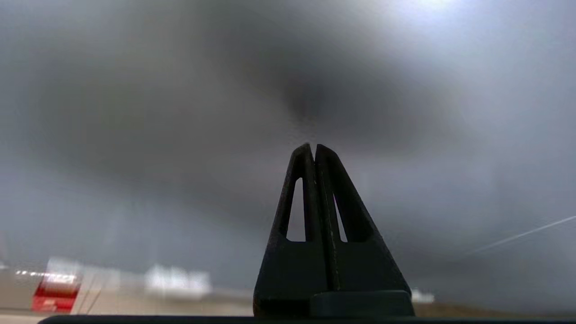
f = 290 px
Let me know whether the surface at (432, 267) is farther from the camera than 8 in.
yep

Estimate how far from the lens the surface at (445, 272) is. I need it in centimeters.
I'd estimate 35.2 cm.

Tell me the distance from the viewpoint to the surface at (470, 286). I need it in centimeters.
It's 40.1 cm away.

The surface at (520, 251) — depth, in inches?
Its depth is about 12.1 in.

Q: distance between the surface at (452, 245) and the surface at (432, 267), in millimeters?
Best guess: 61 mm.

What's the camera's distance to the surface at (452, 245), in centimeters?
It's about 28.7 cm away.

